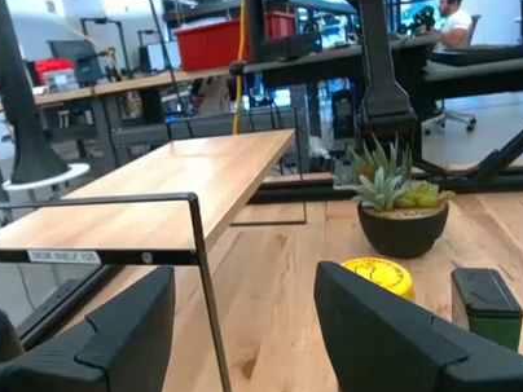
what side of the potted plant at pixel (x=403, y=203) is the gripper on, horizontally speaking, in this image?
left
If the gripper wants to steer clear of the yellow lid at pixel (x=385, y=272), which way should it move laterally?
left
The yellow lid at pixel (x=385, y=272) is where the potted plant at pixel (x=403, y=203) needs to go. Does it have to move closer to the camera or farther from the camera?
closer
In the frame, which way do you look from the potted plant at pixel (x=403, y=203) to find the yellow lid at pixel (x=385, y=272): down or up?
down
